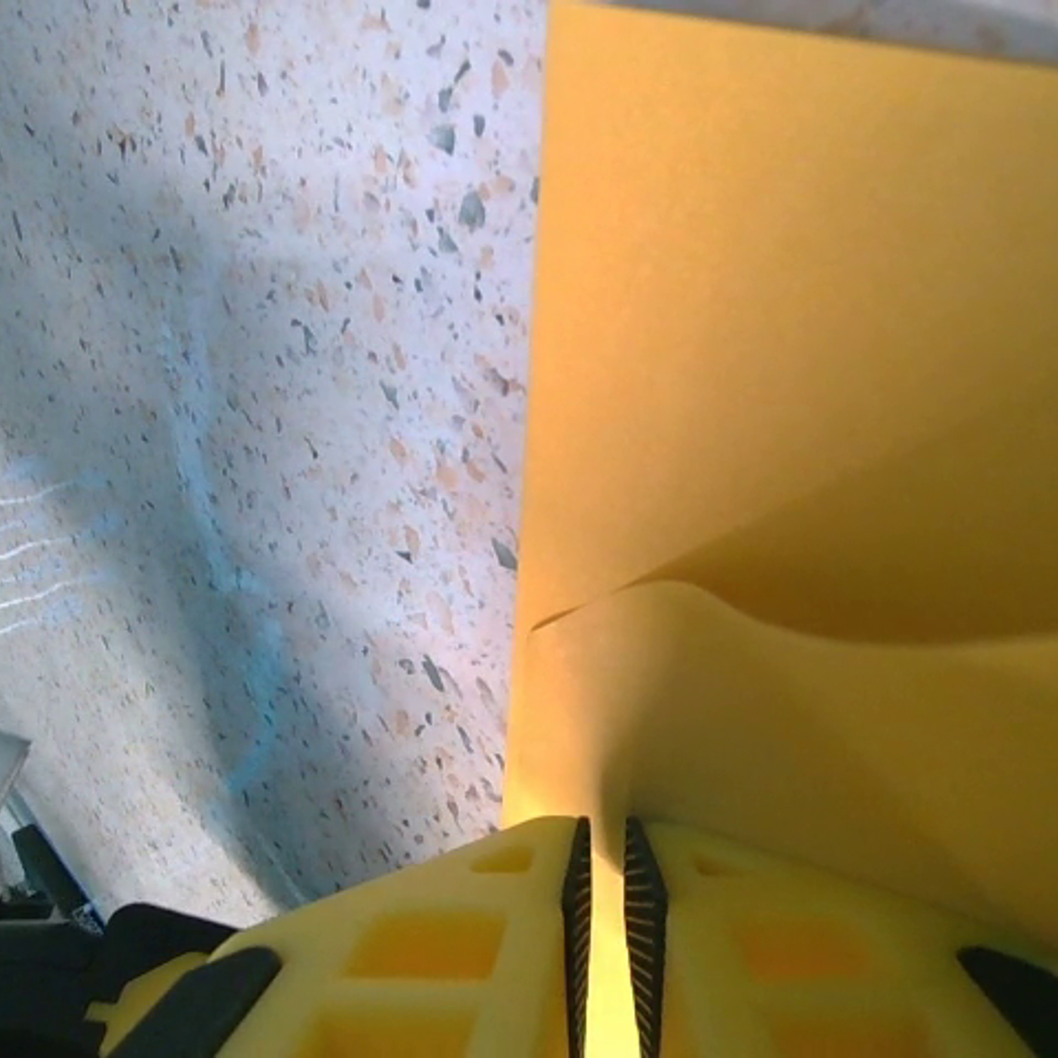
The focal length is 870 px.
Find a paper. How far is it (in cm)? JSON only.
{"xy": [920, 351], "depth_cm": 5.6}
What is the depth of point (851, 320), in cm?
5.8
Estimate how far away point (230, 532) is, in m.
0.14
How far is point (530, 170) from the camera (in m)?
0.07
